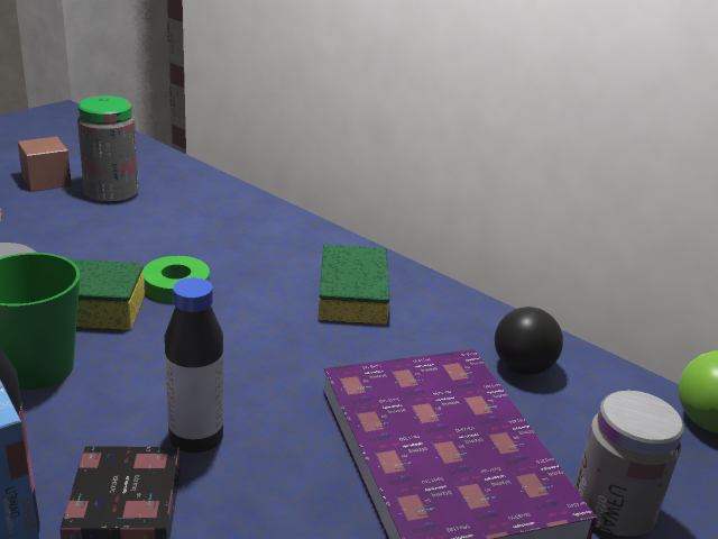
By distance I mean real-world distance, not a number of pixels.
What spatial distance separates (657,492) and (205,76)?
118.3 centimetres

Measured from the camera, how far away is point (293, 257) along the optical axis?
1011 mm

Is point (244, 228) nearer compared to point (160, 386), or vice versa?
point (160, 386)

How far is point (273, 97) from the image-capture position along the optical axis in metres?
1.466

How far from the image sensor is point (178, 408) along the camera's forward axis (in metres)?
0.686

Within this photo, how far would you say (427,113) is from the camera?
1.258 meters

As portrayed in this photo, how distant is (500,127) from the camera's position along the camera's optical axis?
3.880ft

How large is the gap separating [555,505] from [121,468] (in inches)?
13.17

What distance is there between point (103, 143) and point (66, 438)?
458 mm

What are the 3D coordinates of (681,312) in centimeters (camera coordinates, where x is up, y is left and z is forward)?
(-5.6, -41.9, 109.6)

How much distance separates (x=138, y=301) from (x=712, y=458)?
576 mm

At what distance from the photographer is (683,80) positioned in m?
0.995

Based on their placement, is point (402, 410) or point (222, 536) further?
point (402, 410)

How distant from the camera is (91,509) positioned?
60.9cm

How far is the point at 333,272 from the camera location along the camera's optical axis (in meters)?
0.922

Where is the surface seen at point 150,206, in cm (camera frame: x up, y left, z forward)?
(8.3, 27.1, 110.1)

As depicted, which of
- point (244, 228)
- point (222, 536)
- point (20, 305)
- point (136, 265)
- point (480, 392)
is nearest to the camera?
point (222, 536)

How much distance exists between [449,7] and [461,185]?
0.841 ft

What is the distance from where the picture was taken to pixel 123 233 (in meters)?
1.032

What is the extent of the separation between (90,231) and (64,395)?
319 mm

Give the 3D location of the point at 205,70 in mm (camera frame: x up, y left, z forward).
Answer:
(368, 283, 1561)

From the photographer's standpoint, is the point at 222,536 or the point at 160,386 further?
the point at 160,386

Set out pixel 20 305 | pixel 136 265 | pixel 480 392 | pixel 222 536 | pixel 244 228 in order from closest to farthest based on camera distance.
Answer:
pixel 222 536 → pixel 20 305 → pixel 480 392 → pixel 136 265 → pixel 244 228
